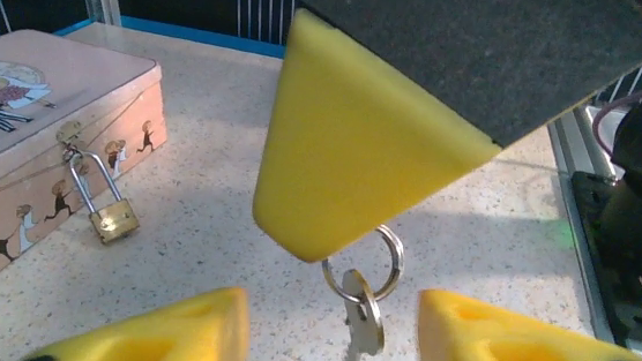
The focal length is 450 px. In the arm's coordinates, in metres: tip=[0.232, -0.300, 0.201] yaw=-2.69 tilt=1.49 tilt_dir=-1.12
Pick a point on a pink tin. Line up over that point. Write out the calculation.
Pink tin: at (24, 138)
Spot straight below the gripper: (330, 314)
Error right in the image ~ -0.207 m
Error up in the image ~ 0.201 m
Image right, in the arm's axes = (cos(yaw), sin(yaw)) = (cos(-2.69), sin(-2.69)) = (-0.900, -0.436)
Image up, in the arm's axes = (-sin(yaw), cos(yaw)) = (0.436, -0.900)
Move = error right * image right + error up * image up = -0.207 * (-0.900, -0.436) + 0.201 * (0.436, -0.900) = (0.274, -0.091) m
New position = tip + move = (0.232, -0.300) + (0.274, -0.091) = (0.506, -0.391) m
Distance to move = sqrt(0.274**2 + (-0.091)**2) = 0.289 m
Lined up to begin with (within 0.02 m)? 0.289 >= 0.02, so no
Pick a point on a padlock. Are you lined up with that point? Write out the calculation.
Padlock: at (112, 217)
Spot straight below the gripper: (330, 314)
Error right in the image ~ -0.157 m
Error up in the image ~ 0.202 m
Image right, in the arm's axes = (cos(yaw), sin(yaw)) = (cos(-2.69), sin(-2.69)) = (-0.900, -0.436)
Image up, in the arm's axes = (-sin(yaw), cos(yaw)) = (0.436, -0.900)
Move = error right * image right + error up * image up = -0.157 * (-0.900, -0.436) + 0.202 * (0.436, -0.900) = (0.229, -0.113) m
New position = tip + move = (0.232, -0.300) + (0.229, -0.113) = (0.461, -0.413) m
Distance to move = sqrt(0.229**2 + (-0.113)**2) = 0.255 m
Lined up (within 0.02 m)? 0.255 >= 0.02, so no
